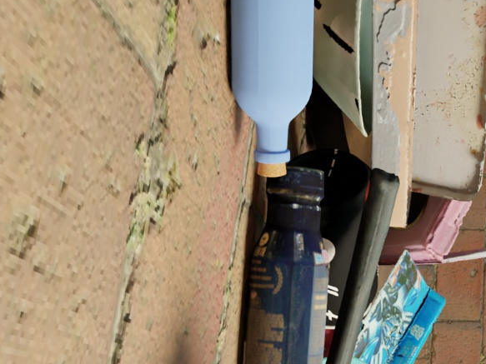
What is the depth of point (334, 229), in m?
0.591
